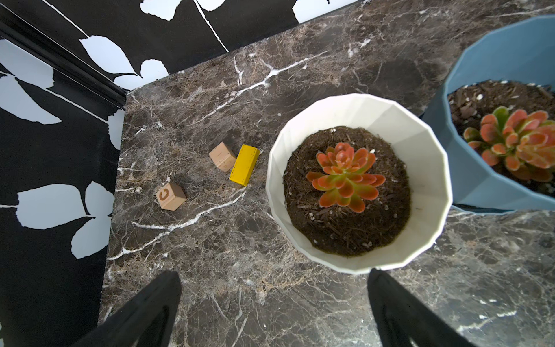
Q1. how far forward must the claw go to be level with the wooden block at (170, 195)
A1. 196 mm

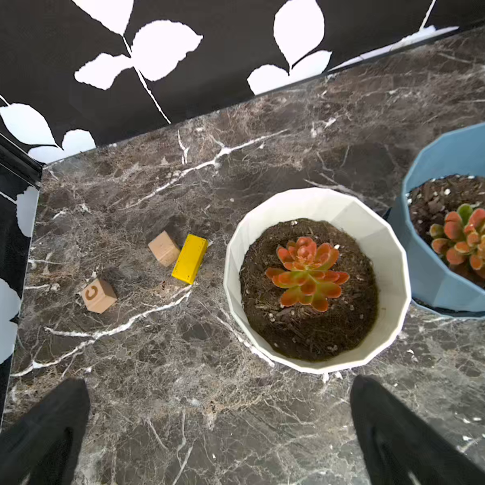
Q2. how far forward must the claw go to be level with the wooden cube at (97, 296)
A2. 224 mm

